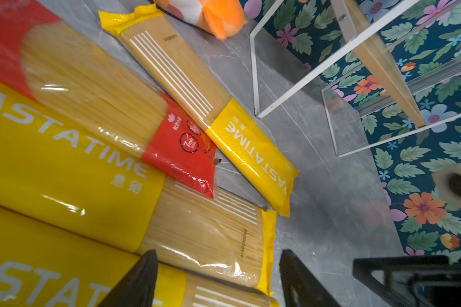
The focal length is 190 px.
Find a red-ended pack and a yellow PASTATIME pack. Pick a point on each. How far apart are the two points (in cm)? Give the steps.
Red-ended pack: pixel (23, 47), depth: about 13.1 cm
Yellow PASTATIME pack: pixel (236, 134), depth: about 23.8 cm
Gap across the image: about 16.6 cm
Depth gap = 23.8 - 13.1 = 10.7 cm
Total distance = sqrt(gap across the image^2 + depth gap^2) = sqrt(16.6^2 + 10.7^2) = 19.7 cm
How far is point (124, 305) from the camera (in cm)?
6.1
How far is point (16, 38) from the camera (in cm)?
13.1
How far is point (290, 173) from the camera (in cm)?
28.2
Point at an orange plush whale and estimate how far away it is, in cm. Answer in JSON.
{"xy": [208, 7], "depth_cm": 26.1}
